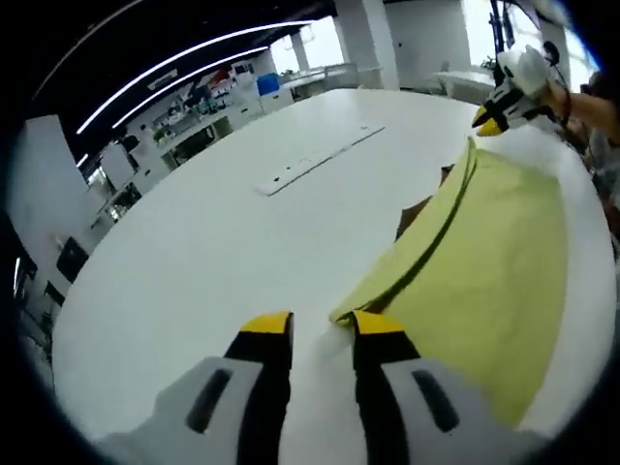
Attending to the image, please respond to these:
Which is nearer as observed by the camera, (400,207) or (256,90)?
(400,207)

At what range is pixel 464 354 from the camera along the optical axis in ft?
0.323

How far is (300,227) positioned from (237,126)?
2149 mm

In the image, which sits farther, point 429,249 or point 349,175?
point 349,175

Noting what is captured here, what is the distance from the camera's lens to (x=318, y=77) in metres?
2.295

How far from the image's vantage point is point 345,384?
4.56 inches

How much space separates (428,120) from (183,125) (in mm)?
3608

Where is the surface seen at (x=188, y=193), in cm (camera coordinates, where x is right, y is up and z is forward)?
(-31.8, 8.8, 42.2)

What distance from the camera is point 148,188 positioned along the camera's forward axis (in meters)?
1.458

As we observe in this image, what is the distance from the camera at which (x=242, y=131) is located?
2.302ft

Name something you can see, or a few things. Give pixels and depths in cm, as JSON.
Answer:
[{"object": "long thin white strip", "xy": [320, 160], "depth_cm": 34.3}]

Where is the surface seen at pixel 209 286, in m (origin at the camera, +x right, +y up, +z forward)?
(-0.128, -0.067, 0.210)

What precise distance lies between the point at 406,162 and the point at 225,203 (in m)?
0.306

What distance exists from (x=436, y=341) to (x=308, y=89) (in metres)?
3.235

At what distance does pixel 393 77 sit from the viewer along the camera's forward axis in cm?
329.3

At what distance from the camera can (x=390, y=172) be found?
10.74 inches

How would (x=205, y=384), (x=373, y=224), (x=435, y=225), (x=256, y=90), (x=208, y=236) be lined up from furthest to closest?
(x=256, y=90) → (x=208, y=236) → (x=373, y=224) → (x=435, y=225) → (x=205, y=384)

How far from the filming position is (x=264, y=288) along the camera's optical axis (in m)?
0.192
